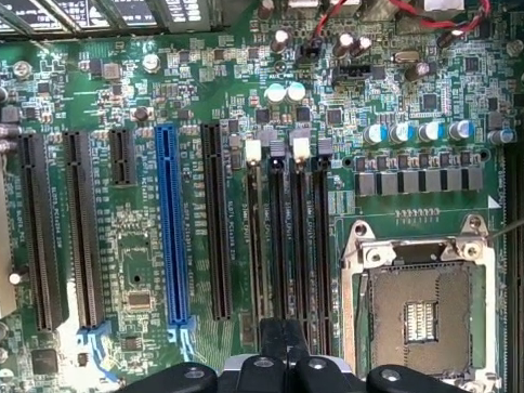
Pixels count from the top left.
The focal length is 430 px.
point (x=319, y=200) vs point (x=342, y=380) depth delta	3.9 in.
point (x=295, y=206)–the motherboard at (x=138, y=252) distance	3.0 in.
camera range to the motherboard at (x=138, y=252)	7.9 in.
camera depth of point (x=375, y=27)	8.0 in.
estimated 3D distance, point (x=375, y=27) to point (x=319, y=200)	3.3 in.
